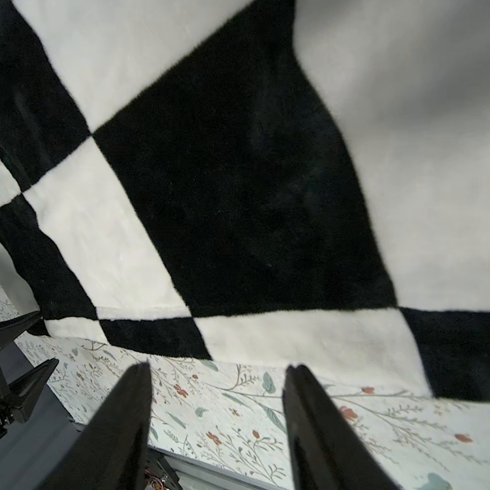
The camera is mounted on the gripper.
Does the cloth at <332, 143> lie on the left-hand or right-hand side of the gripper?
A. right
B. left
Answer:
A.
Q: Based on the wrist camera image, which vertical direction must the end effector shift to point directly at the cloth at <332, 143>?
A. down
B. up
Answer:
B.
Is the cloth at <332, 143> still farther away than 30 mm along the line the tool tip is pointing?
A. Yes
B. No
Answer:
A.
